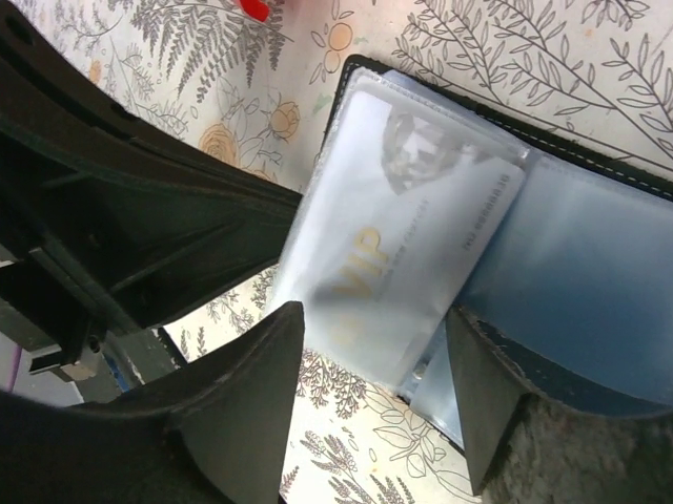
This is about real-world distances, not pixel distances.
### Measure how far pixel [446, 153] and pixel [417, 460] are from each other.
About 11.1 cm

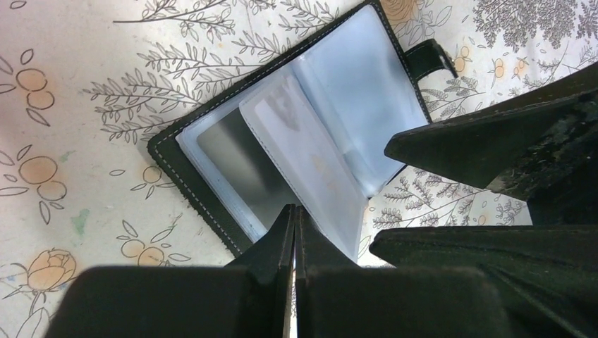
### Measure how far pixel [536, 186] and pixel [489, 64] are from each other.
About 13.7 cm

